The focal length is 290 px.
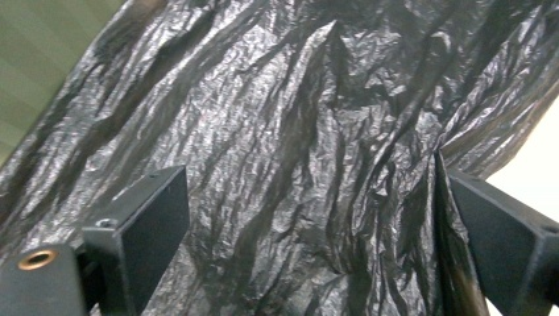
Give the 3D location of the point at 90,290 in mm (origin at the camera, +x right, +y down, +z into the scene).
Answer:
(-37, 26, 55)

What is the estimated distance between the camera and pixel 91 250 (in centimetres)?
5.7

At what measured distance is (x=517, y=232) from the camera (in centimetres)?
6.1

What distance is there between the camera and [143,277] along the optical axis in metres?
0.065

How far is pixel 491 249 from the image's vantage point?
6.8 centimetres

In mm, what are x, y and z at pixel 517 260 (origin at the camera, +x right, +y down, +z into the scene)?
(51, 22, 61)

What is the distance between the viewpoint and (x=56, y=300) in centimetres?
4.5

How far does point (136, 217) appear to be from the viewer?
2.44 inches

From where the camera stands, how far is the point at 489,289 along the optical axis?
0.223ft

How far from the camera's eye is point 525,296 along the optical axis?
0.195 feet

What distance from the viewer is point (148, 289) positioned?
67mm

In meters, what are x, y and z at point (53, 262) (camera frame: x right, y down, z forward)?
(-0.042, 0.020, 0.053)
